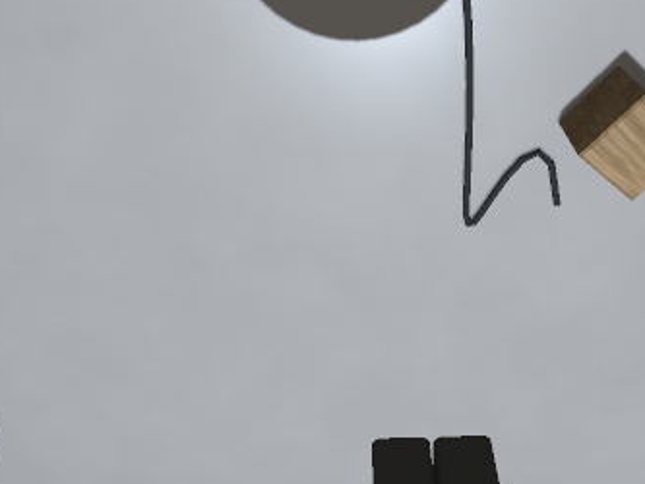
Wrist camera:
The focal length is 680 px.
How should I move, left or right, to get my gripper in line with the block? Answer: Right
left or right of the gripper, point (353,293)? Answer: Left
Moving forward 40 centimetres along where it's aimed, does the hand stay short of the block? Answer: No
